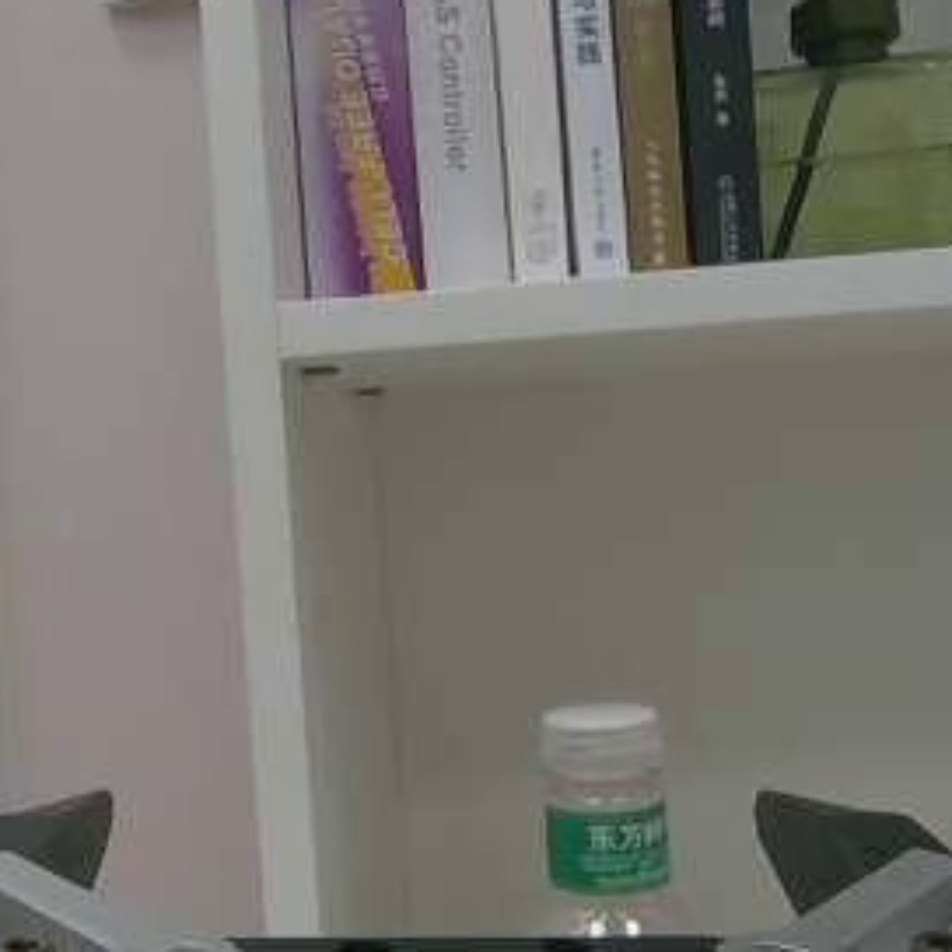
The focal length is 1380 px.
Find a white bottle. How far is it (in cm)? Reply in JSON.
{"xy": [596, 747], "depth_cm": 45.1}
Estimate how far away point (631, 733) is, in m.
0.451
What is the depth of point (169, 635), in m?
0.701
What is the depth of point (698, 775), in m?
0.660
